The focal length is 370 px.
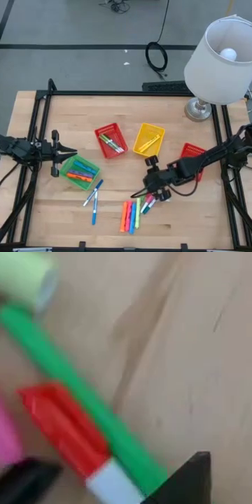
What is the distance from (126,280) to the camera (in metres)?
0.146

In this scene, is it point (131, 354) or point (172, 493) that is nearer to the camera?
point (172, 493)

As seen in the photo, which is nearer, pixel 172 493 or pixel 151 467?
pixel 172 493

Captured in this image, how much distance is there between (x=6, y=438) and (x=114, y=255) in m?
0.078

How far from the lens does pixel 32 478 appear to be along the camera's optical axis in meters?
0.121

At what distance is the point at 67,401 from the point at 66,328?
2.9 centimetres

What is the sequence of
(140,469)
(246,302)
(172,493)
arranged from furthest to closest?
(246,302) → (140,469) → (172,493)

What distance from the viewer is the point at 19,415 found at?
13.4 centimetres

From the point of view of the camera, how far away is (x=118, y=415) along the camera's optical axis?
137 mm

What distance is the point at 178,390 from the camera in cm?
14.0

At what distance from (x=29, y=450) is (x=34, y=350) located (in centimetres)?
3.4

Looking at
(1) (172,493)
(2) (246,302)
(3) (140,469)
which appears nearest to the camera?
(1) (172,493)

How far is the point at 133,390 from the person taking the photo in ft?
0.456

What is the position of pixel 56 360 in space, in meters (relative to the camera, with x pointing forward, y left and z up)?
(0.132, 0.022, 0.006)

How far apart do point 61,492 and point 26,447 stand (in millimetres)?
19

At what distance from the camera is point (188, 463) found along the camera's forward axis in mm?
90

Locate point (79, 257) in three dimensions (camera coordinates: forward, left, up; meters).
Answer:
(0.146, 0.016, 0.045)

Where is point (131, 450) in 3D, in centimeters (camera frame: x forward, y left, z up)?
(12.6, -0.2, -2.5)

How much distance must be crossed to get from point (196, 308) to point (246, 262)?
1.26 inches

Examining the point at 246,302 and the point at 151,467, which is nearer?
the point at 151,467

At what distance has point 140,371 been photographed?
0.461ft

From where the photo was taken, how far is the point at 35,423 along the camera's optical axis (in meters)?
0.134

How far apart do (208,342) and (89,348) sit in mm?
46
